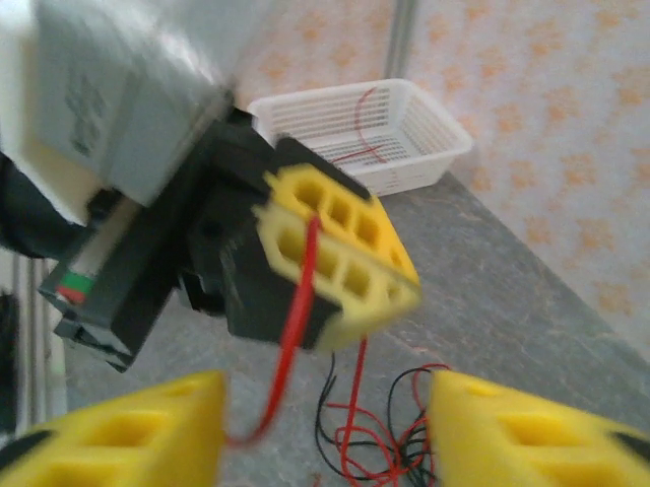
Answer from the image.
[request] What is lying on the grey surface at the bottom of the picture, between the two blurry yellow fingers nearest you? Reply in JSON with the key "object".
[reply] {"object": "a tangle of red and black wires"}
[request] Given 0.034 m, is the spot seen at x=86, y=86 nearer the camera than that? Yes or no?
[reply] no
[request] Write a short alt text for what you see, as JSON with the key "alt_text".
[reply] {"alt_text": "A robot gripper with yellow fingers holding a red wire above a grey surface, with loose wires and a white basket nearby"}
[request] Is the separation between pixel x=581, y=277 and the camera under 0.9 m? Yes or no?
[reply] yes
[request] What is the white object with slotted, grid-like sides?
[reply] It is a white plastic basket.
